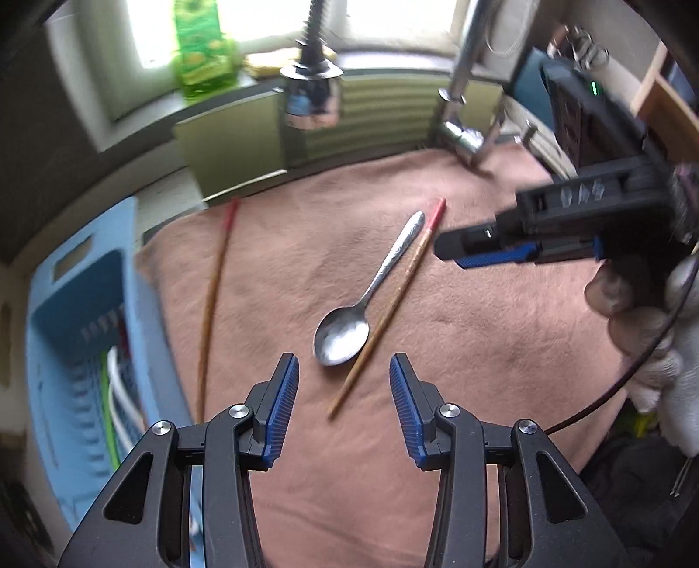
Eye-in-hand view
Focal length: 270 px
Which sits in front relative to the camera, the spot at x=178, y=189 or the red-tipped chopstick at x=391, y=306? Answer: red-tipped chopstick at x=391, y=306
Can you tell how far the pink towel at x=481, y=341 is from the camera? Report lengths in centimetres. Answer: 19.6
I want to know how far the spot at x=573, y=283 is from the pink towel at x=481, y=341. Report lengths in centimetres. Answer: 16.2
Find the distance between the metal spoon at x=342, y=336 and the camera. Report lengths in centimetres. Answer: 18.8
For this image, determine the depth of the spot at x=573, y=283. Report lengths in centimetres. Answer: 22.6
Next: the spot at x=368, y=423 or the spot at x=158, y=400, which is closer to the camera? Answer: spot at x=158, y=400
